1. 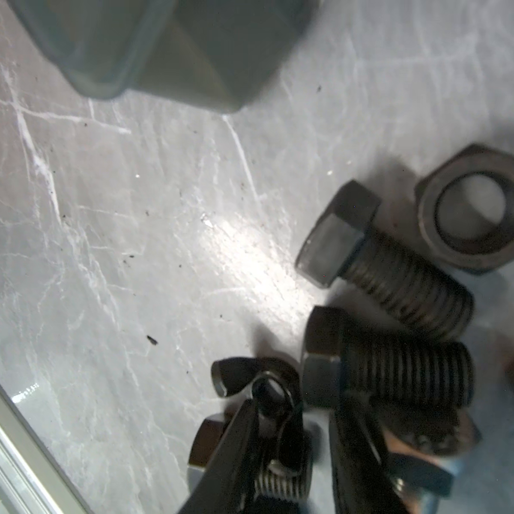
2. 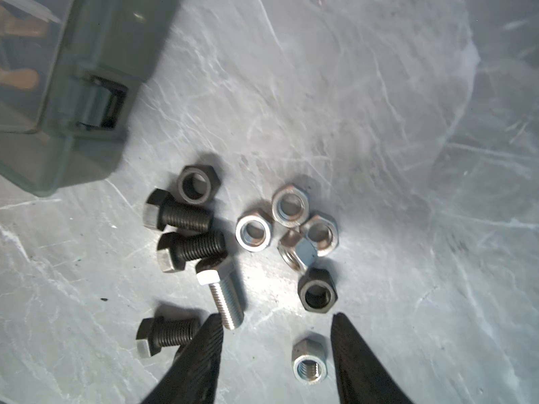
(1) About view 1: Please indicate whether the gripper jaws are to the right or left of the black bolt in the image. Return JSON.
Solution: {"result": "left"}
